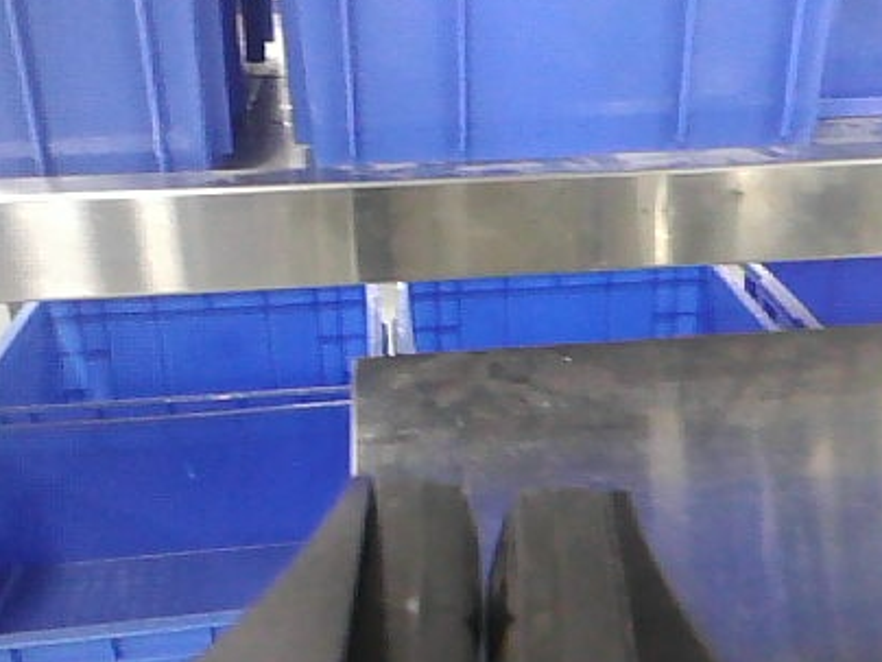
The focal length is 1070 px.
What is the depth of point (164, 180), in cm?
59.5
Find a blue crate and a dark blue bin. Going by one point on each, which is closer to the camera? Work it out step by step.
Blue crate: at (487, 7), depth ≈ 63.1 cm
Dark blue bin: at (666, 302), depth ≈ 128.7 cm
Comparison: 63.1 < 128.7
Answer: blue crate
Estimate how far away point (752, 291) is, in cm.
117.6
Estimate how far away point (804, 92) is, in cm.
66.7
